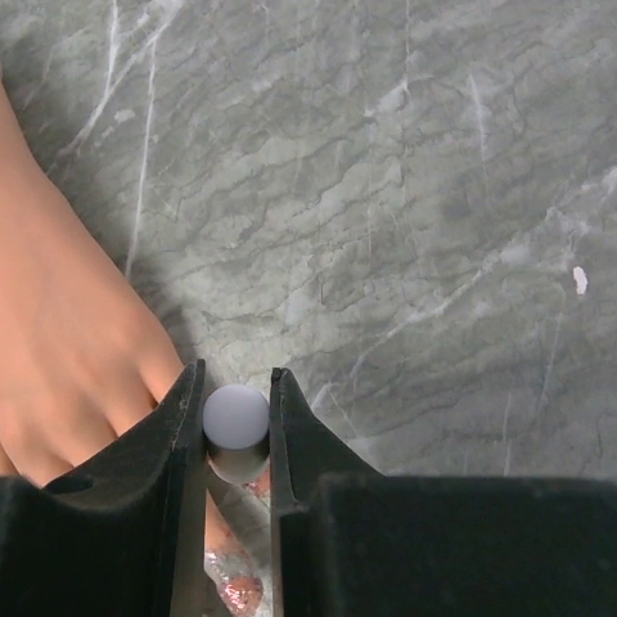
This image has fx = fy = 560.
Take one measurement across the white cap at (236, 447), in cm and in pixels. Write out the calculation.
True span ~ 2.4 cm
Opposite edges: (236, 384), (236, 483)
Apparent span = 483 - 384 = 99 px
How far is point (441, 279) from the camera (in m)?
0.179
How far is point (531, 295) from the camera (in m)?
0.170
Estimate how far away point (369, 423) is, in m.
0.182
